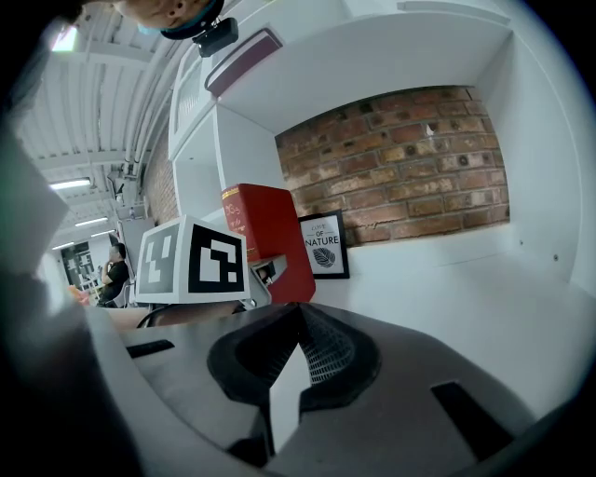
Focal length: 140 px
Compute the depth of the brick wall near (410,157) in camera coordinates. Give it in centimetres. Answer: 32.6 centimetres
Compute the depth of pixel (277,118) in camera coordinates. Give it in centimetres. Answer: 34.5 centimetres
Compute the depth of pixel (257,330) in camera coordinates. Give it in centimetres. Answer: 6.5 centimetres
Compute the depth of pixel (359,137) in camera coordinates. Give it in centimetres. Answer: 37.7 centimetres
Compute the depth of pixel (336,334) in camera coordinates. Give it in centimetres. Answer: 6.4 centimetres
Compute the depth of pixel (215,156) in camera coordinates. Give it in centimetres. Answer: 42.3 centimetres
